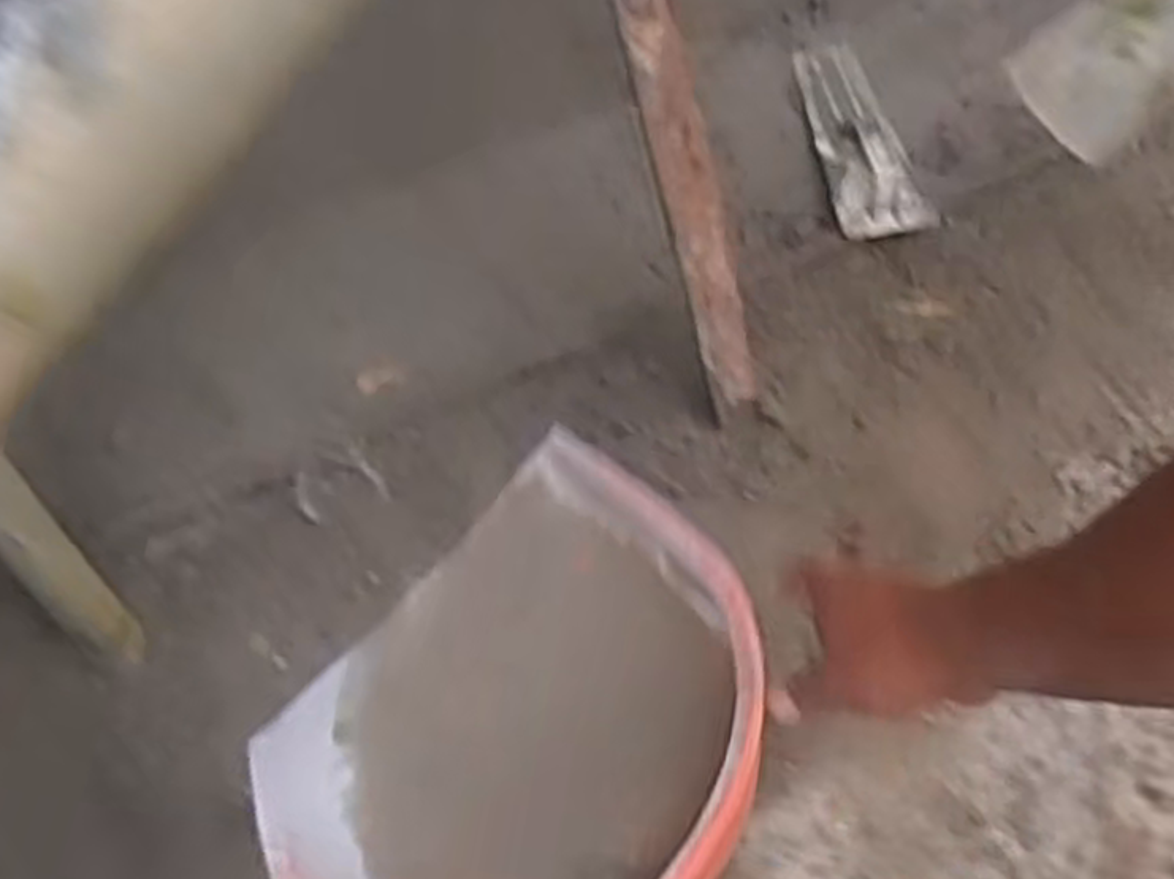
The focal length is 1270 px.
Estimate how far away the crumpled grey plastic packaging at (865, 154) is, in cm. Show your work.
Edge pixels: (801, 47), (895, 236)
Actual span ≈ 24.9 cm
Span in the image = √((895 − 801)² + (236 − 47)²) = 211 px
Distance from the camera = focal length × actual span ÷ span in the image = 1270 × 24.9 ÷ 211 = 149.9 cm
